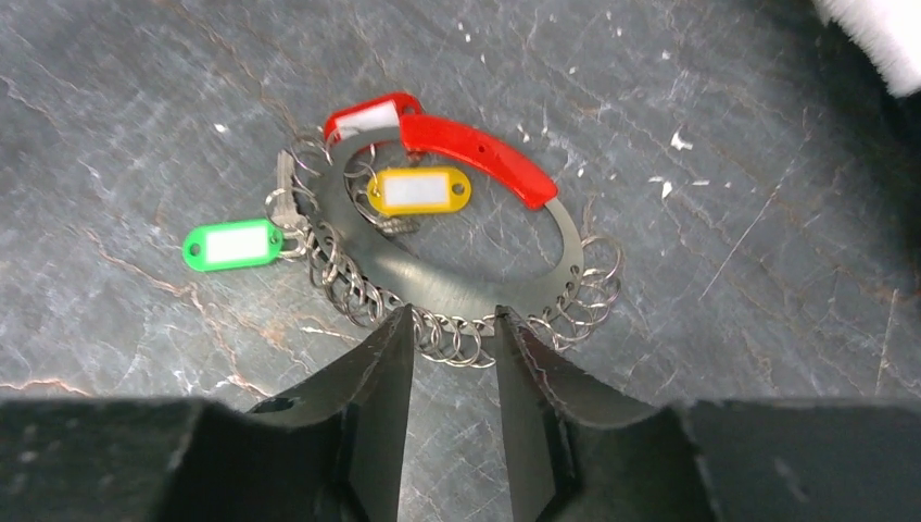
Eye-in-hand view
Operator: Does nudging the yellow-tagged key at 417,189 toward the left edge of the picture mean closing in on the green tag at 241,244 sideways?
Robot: Yes.
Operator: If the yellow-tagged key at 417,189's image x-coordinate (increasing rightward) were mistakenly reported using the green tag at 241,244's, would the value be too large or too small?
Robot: Too small.
